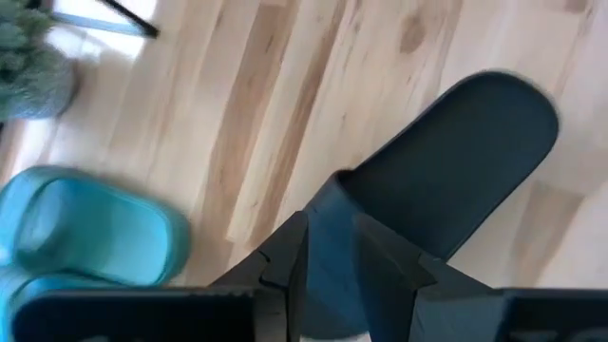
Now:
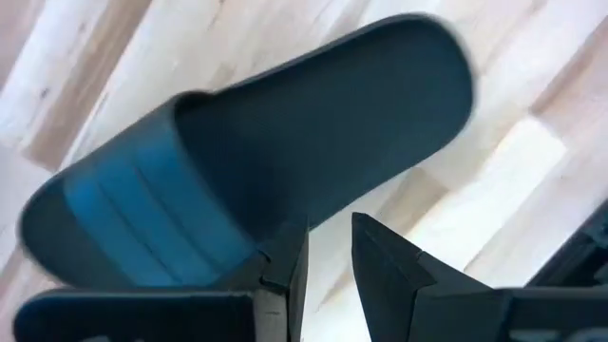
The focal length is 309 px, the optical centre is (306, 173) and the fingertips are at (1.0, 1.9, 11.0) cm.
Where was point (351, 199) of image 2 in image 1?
[480, 219]
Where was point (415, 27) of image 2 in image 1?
[483, 80]
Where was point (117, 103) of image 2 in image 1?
[295, 195]
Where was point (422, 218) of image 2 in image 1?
[568, 229]
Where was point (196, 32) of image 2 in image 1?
[333, 137]
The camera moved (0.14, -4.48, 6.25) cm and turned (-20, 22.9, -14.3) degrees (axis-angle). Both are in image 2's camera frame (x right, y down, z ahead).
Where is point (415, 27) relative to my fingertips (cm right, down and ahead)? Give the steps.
Same point in image 1: (483, 80)
Lens distortion: small
Corrected for the turn = (483, 80) rotated by (20, -22.9, 14.3) degrees = (387, 4)
Disparity in x = 387 - 415 = -28 px
Pixels from centre = 387 - 306 = 81 px
Depth = (focal length * move right - pixels from centre * move ahead) / disparity = (309 * 0.14 - 81 * 6.25) / (-28) = (43.26 - 506.25) / (-28) = -462.99 / (-28) = 16.5 cm
Right of the camera = (x - centre x) * depth / focal length = (415 - 306) * 16.5 / 309 = 5.8 cm
Down from the camera = (y - centre y) * depth / focal length = (27 - 173) * 16.5 / 309 = -7.8 cm
Offset = (right, down, depth) - fingertips = (5.8, -7.8, 16.5) - (1.0, 1.9, 11.0) = (4.8, -9.7, 5.5) cm
Would the fingertips close on that exact spot? no
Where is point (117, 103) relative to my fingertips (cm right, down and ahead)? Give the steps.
Same point in image 1: (295, 195)
Lens distortion: small
Corrected for the turn = (295, 195) rotated by (20, -22.9, 14.3) degrees = (168, 59)
Disparity in x = 168 - 117 = 51 px
Pixels from centre = 168 - 306 = -138 px
Depth = (focal length * move right - pixels from centre * move ahead) / disparity = (309 * 0.14 - (-138) * 6.25) / 51 = (43.26 - (-862.5)) / 51 = 905.76 / 51 = 17.8 cm
Right of the camera ≈ -11.1 cm
Down from the camera ≈ -4.1 cm
Offset = (right, down, depth) - fingertips = (-11.1, -4.1, 17.8) - (1.0, 1.9, 11.0) = (-12.1, -6.0, 6.8) cm
Would the fingertips close on that exact spot? no
